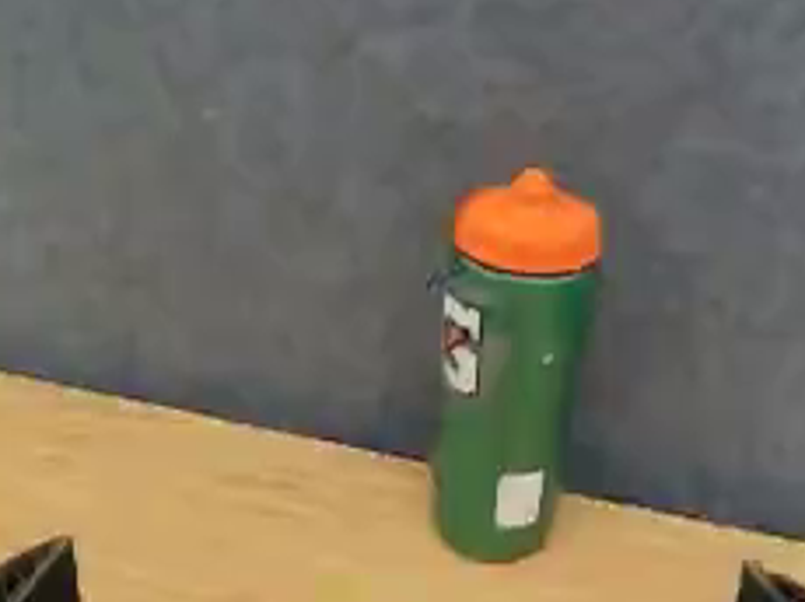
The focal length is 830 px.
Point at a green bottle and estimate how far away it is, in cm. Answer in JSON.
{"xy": [530, 243], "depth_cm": 37.9}
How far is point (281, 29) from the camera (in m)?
0.458
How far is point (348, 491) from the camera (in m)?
0.533
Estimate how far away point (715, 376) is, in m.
0.501
